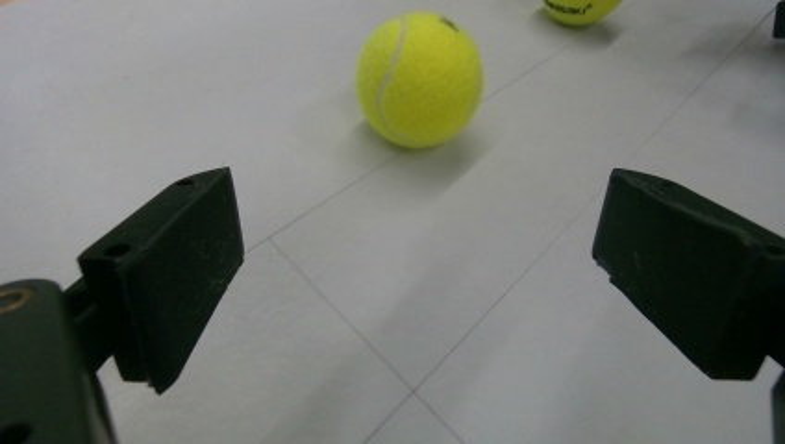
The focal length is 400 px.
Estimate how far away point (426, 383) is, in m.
0.148
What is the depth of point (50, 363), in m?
0.049
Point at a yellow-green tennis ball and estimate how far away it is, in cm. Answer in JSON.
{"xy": [421, 82], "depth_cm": 18.1}
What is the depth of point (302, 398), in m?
0.142
